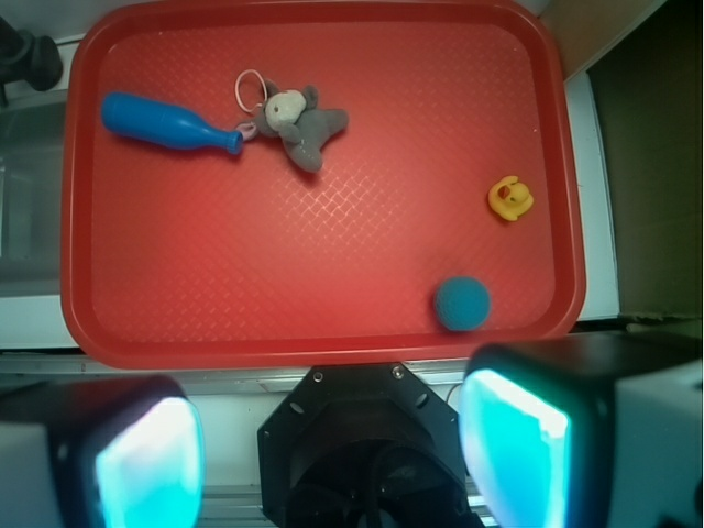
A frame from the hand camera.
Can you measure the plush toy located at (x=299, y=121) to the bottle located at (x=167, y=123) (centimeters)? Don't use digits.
Ten centimetres.
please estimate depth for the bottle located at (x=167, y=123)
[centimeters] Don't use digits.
Twenty-six centimetres.
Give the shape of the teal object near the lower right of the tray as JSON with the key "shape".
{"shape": "sphere"}
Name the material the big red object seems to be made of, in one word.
Plastic
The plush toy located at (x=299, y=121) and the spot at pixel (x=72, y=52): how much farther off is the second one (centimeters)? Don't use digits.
Four centimetres.
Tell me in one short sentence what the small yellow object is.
It is a toy duck.
